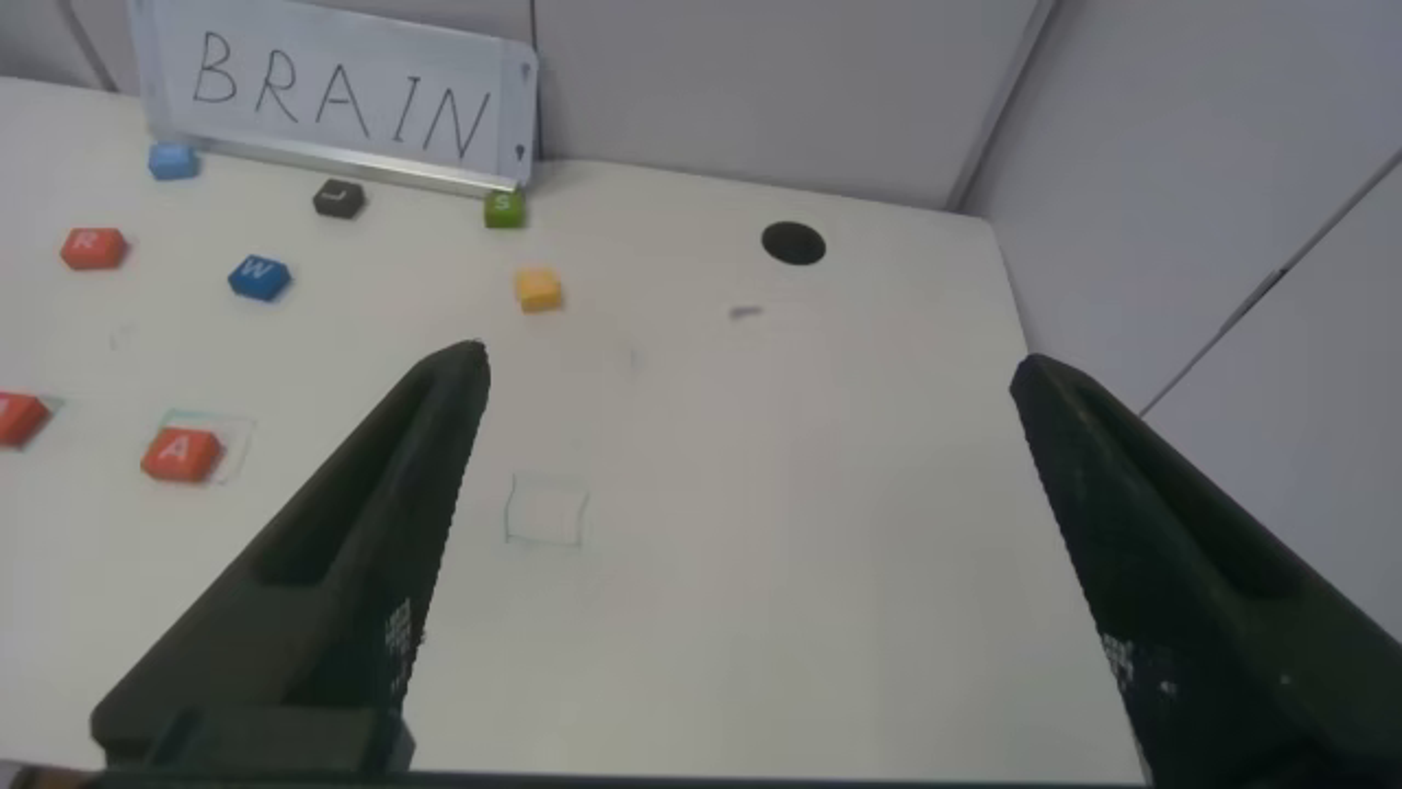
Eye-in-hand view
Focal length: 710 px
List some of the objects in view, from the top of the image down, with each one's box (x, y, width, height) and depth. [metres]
small whiteboard: [129, 0, 410, 193], 0.606 m
blue letter block: [149, 142, 50, 38], 0.596 m
black letter block: [313, 180, 53, 39], 0.587 m
green letter block: [484, 191, 42, 37], 0.603 m
red letter block: [61, 228, 66, 42], 0.527 m
blue letter block: [228, 256, 63, 46], 0.528 m
yellow block: [515, 270, 48, 43], 0.550 m
red letter block: [142, 427, 79, 55], 0.434 m

